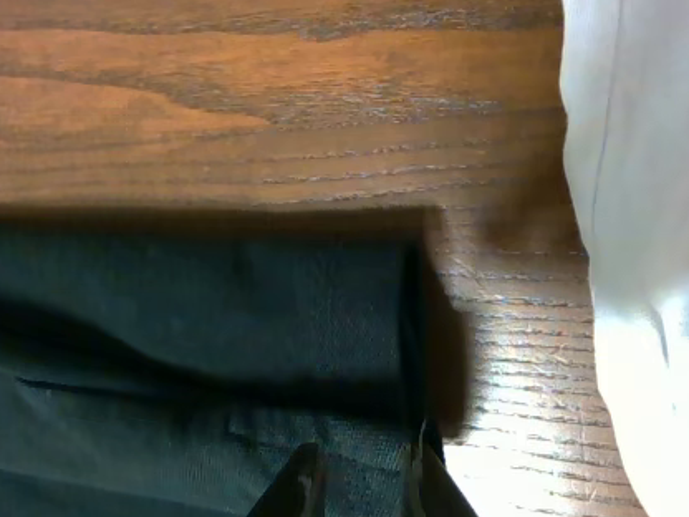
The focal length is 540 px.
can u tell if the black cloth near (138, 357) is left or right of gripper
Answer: Left.
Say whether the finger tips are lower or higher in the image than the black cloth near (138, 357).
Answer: Lower.
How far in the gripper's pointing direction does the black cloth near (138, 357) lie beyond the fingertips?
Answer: 0.072 m.
